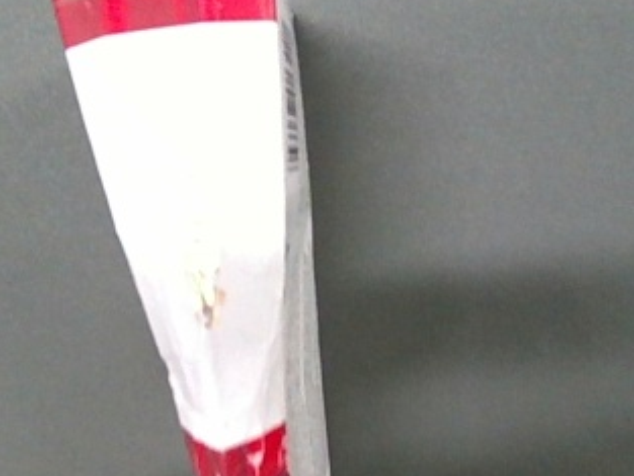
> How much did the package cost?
The photo doesn't show a price, so I can't tell what it cost.
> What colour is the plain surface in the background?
Dark grey
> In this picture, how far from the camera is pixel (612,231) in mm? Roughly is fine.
roughly 241 mm
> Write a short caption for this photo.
A tapered package on a plain surface
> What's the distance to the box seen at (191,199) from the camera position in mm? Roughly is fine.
roughly 134 mm
